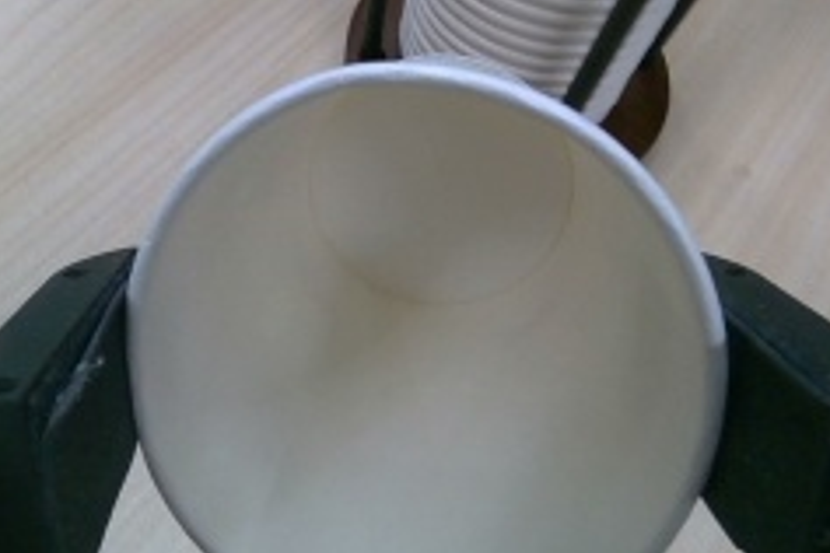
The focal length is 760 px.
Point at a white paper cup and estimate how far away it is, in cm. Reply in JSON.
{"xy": [429, 327], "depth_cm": 14.1}
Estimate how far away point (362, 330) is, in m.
0.136
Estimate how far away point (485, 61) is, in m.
0.204
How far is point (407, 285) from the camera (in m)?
0.155
